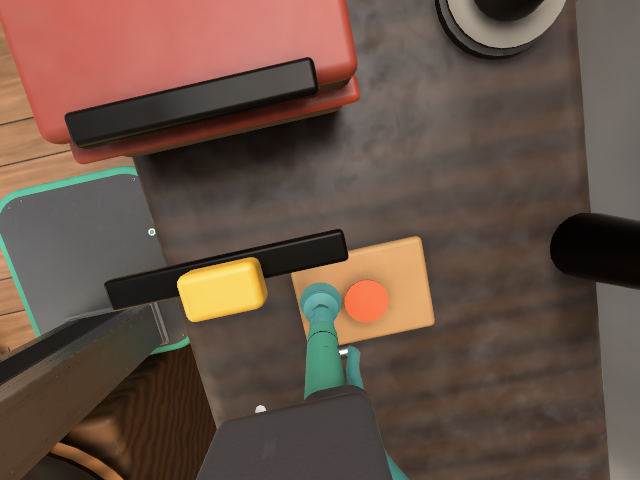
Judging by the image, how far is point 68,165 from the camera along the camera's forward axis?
1.017 meters

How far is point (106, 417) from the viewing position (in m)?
0.674

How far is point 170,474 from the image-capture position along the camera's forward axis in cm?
81.8

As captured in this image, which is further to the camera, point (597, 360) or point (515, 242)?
point (597, 360)

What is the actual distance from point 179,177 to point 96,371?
0.552 metres

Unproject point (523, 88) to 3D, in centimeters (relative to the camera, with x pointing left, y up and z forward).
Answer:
(-20.0, 14.9, 28.3)

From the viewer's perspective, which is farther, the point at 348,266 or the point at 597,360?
the point at 597,360

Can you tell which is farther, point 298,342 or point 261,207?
point 298,342

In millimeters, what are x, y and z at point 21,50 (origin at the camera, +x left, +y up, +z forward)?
(189, 120, 182)

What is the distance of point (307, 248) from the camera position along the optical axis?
17.2 centimetres

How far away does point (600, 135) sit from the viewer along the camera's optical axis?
0.462m

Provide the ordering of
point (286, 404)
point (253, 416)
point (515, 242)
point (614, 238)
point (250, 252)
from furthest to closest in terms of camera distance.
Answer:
point (286, 404) > point (515, 242) > point (614, 238) > point (250, 252) > point (253, 416)

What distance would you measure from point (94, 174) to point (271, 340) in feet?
2.526

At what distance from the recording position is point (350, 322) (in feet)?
1.000

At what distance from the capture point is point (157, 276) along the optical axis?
173 millimetres

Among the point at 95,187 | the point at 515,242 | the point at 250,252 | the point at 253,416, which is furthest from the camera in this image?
the point at 95,187

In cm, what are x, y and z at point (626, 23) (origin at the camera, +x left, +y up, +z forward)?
(-42.0, 29.7, 39.5)

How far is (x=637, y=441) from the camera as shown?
1.687 ft

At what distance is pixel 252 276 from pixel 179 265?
0.169 ft

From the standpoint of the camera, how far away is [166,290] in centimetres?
17.5

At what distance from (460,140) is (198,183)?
26.8cm

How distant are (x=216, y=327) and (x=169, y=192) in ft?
0.497

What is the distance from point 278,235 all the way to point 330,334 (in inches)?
6.37
